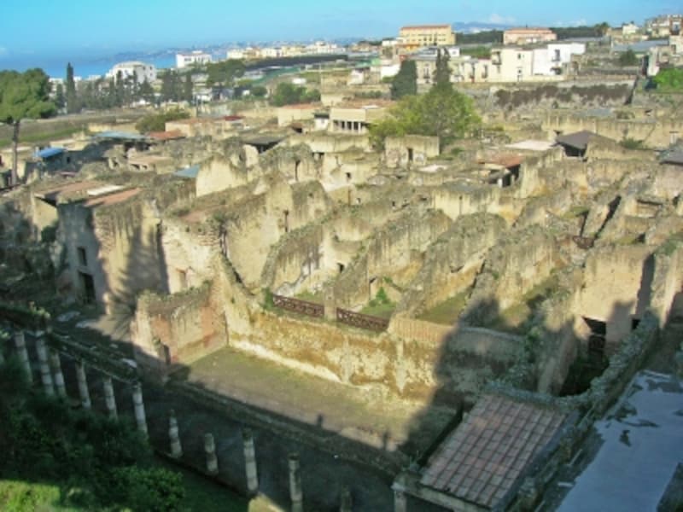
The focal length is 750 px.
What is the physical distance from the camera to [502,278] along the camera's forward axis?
20.0 m

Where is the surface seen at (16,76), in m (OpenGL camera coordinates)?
(-19.21, 10.63, -44.31)

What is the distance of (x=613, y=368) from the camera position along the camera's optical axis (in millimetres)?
13266

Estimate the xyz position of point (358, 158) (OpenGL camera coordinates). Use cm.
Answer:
(90, 529, -4053)

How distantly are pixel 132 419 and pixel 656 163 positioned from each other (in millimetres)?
23286

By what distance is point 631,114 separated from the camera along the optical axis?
48.3 metres

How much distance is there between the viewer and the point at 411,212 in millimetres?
25891

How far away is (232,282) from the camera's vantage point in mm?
20828

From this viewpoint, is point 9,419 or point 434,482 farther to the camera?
point 434,482

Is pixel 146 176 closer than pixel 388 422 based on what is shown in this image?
No

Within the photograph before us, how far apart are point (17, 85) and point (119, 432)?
1484 inches

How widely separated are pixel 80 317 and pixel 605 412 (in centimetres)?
1857

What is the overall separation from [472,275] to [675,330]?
287 inches

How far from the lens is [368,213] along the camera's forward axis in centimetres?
2609

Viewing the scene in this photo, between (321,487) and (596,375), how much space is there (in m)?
7.26

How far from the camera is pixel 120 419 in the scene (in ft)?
38.0

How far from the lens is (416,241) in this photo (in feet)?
80.5

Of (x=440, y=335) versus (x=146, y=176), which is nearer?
(x=440, y=335)

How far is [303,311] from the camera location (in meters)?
19.7

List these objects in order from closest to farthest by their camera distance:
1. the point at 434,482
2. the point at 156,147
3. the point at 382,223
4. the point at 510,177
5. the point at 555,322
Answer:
the point at 434,482
the point at 555,322
the point at 382,223
the point at 510,177
the point at 156,147

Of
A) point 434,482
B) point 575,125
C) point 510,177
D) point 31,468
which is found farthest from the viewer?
point 575,125

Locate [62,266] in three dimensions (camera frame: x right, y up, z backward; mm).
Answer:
(-9863, -378, -26516)

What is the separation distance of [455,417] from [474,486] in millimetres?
5505
